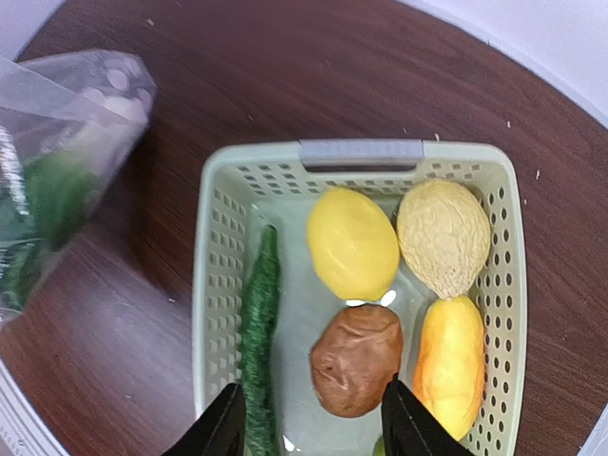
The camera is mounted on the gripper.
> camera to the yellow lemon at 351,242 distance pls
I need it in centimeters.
21.4
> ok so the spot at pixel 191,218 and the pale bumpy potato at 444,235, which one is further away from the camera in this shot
spot at pixel 191,218
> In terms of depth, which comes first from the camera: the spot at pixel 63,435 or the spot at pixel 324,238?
spot at pixel 324,238
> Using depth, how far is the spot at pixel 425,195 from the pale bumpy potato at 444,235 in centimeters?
3.1
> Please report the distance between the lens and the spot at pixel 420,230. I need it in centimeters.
20.3
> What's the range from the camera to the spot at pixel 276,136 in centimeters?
29.7
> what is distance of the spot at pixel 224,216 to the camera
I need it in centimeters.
22.8
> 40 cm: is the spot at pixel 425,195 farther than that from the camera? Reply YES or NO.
NO.
